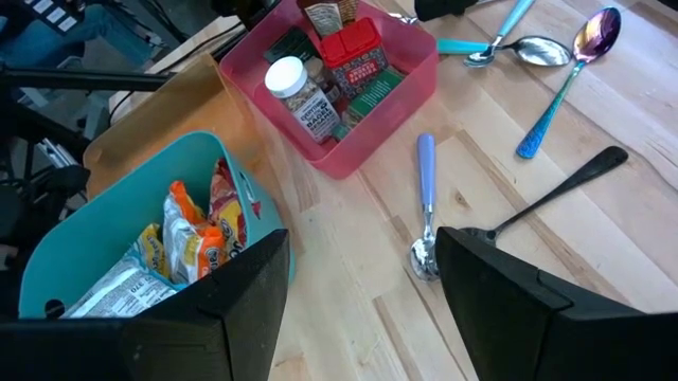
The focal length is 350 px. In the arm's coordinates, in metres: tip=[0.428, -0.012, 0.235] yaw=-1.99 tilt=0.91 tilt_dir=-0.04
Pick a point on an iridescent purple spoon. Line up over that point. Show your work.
Iridescent purple spoon: at (599, 33)
Where the gripper would land: (465, 318)
Offset right in the image ~ 0.170 m
Offset up in the image ~ 0.259 m
Image right, in the arm's axes = (cos(yaw), sin(yaw)) = (cos(-1.99), sin(-1.99)) = (-0.407, -0.913)
Image up, in the arm's axes = (-sin(yaw), cos(yaw)) = (0.913, -0.407)
Move = offset right * image right + offset up * image up = 0.170 * (-0.407, -0.913) + 0.259 * (0.913, -0.407) = (0.167, -0.261) m
New position = tip + move = (0.428, -0.012) + (0.167, -0.261) = (0.595, -0.273) m
Length of the move = sqrt(0.167**2 + (-0.261)**2) = 0.310 m
Lined up already (within 0.02 m)? 0.310 >= 0.02, so no
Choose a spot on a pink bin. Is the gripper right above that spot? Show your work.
Pink bin: at (337, 158)
Where the gripper would land: (465, 318)
Offset right in the image ~ -0.097 m
Offset up in the image ~ 0.156 m
Image right, in the arm's axes = (cos(yaw), sin(yaw)) = (cos(-1.99), sin(-1.99)) = (-0.407, -0.913)
Image up, in the arm's axes = (-sin(yaw), cos(yaw)) = (0.913, -0.407)
Move = offset right * image right + offset up * image up = -0.097 * (-0.407, -0.913) + 0.156 * (0.913, -0.407) = (0.182, 0.025) m
New position = tip + move = (0.428, -0.012) + (0.182, 0.025) = (0.610, 0.013) m
Length of the move = sqrt(0.182**2 + 0.025**2) = 0.184 m
Lined up (within 0.02 m)? 0.184 >= 0.02, so no
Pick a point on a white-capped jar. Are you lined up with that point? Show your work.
White-capped jar: at (292, 88)
Where the gripper would land: (465, 318)
Offset right in the image ~ -0.119 m
Offset up in the image ~ 0.214 m
Image right, in the arm's axes = (cos(yaw), sin(yaw)) = (cos(-1.99), sin(-1.99)) = (-0.407, -0.913)
Image up, in the arm's axes = (-sin(yaw), cos(yaw)) = (0.913, -0.407)
Move = offset right * image right + offset up * image up = -0.119 * (-0.407, -0.913) + 0.214 * (0.913, -0.407) = (0.244, 0.022) m
New position = tip + move = (0.428, -0.012) + (0.244, 0.022) = (0.672, 0.010) m
Length of the move = sqrt(0.244**2 + 0.022**2) = 0.245 m
Lined up (within 0.02 m)? 0.245 >= 0.02, so no
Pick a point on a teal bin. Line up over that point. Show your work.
Teal bin: at (81, 249)
Where the gripper would land: (465, 318)
Offset right in the image ~ -0.409 m
Offset up in the image ~ 0.083 m
Image right, in the arm's axes = (cos(yaw), sin(yaw)) = (cos(-1.99), sin(-1.99)) = (-0.407, -0.913)
Image up, in the arm's axes = (-sin(yaw), cos(yaw)) = (0.913, -0.407)
Move = offset right * image right + offset up * image up = -0.409 * (-0.407, -0.913) + 0.083 * (0.913, -0.407) = (0.242, 0.340) m
New position = tip + move = (0.428, -0.012) + (0.242, 0.340) = (0.670, 0.328) m
Length of the move = sqrt(0.242**2 + 0.340**2) = 0.417 m
Lined up already (within 0.02 m)? 0.417 >= 0.02, so no
